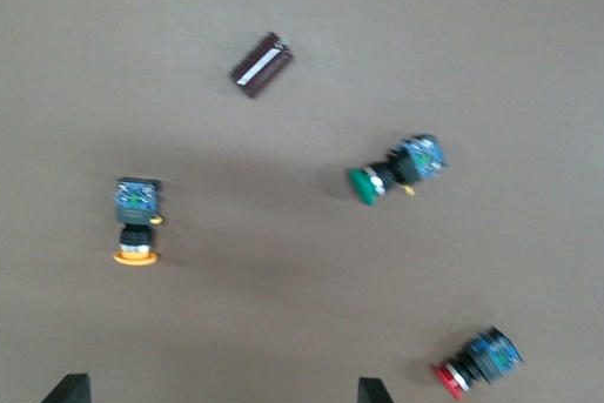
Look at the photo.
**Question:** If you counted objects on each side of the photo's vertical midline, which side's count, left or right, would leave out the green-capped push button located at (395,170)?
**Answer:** left

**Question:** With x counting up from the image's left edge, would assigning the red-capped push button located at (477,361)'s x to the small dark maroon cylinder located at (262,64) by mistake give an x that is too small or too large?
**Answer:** too large

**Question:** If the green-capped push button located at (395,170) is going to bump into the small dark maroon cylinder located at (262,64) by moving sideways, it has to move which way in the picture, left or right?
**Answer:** left

